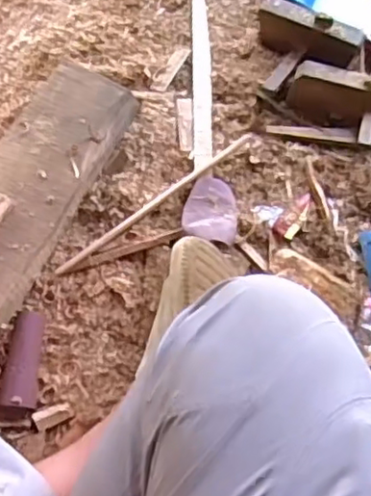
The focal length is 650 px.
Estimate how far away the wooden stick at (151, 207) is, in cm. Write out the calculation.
Edge pixels: (55, 275), (254, 133)
Actual size ≈ 30.3 cm
Size in the image = √((254 - 55)² + (275 - 133)²) = 244 px
Distance from the camera = focal length · actual size / size in the image = 650 · 30.3 / 244 = 80.7 cm
